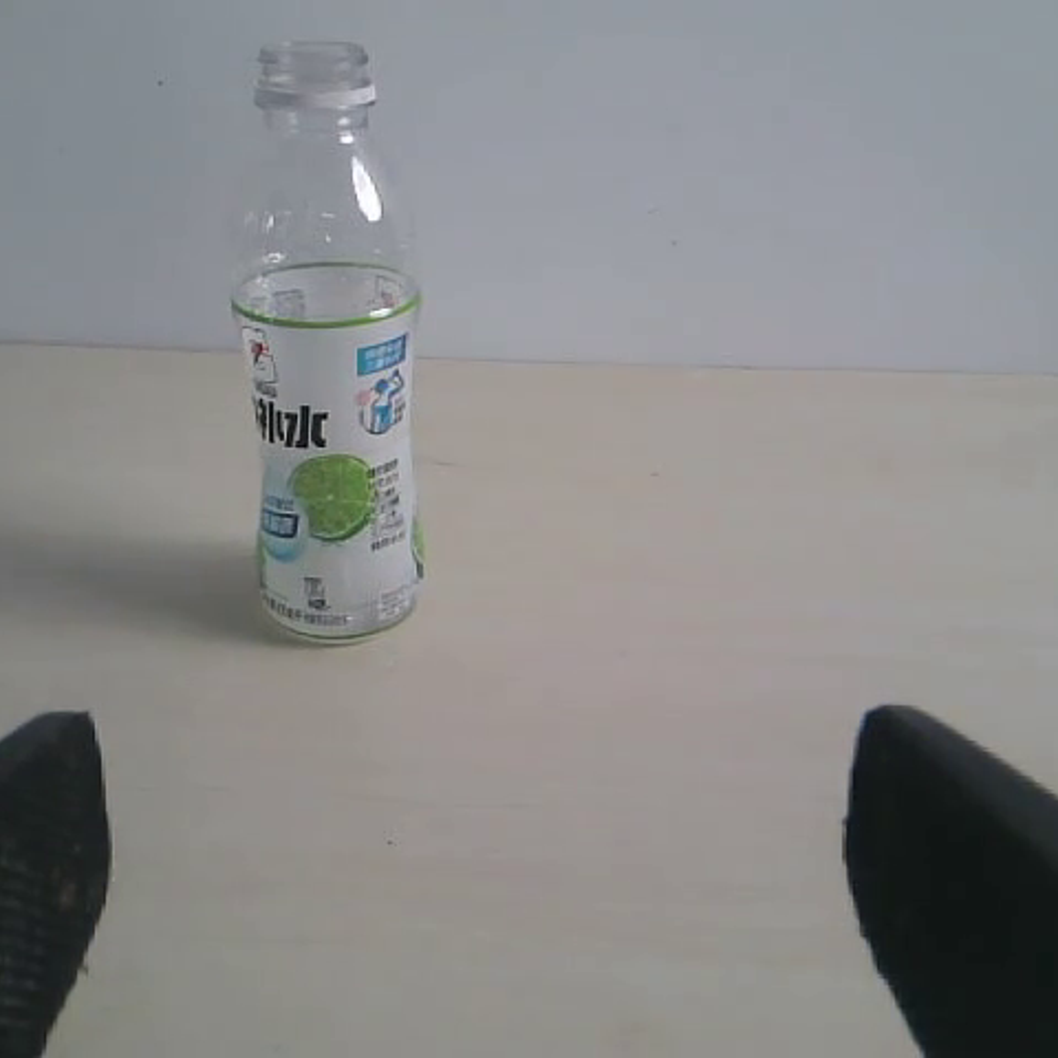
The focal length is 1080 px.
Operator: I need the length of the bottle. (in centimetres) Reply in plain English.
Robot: Somewhere around 22.2 cm.
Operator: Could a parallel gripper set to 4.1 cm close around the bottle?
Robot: no
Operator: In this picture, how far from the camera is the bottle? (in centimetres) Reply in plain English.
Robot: Around 37.6 cm.
